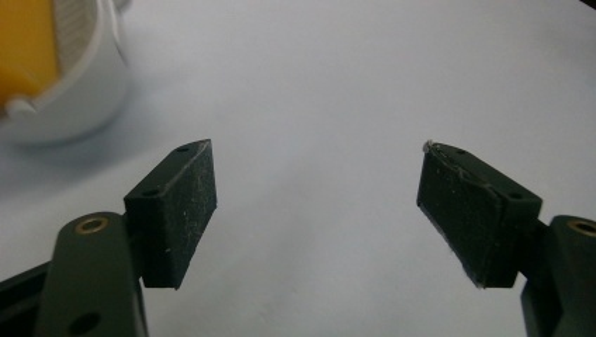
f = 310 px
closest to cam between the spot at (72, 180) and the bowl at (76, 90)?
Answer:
bowl at (76, 90)
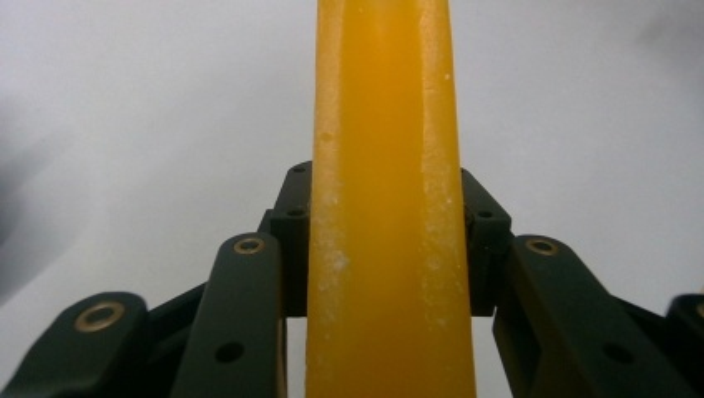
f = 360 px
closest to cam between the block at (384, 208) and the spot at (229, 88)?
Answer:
block at (384, 208)
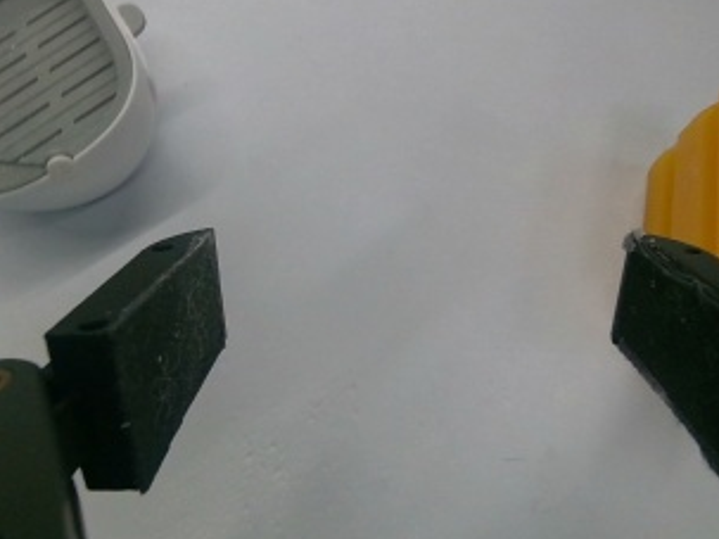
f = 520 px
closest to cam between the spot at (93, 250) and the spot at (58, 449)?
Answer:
spot at (58, 449)
